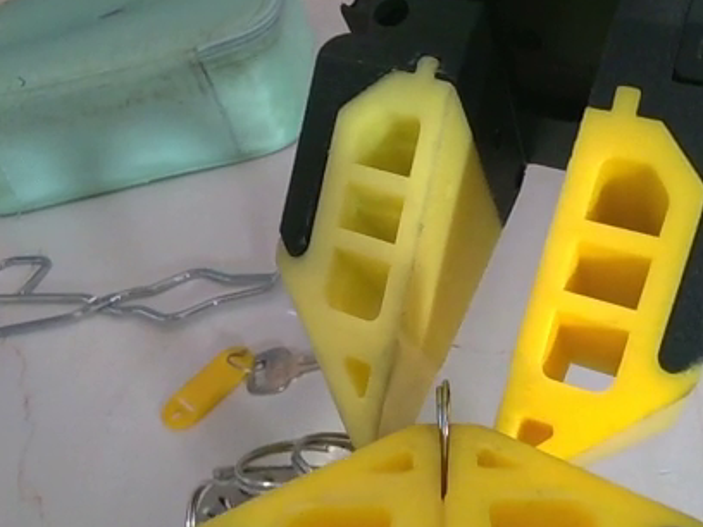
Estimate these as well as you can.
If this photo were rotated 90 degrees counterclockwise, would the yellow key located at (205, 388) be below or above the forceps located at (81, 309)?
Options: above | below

above

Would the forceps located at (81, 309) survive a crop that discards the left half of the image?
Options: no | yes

no

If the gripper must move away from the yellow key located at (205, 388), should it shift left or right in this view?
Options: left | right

right

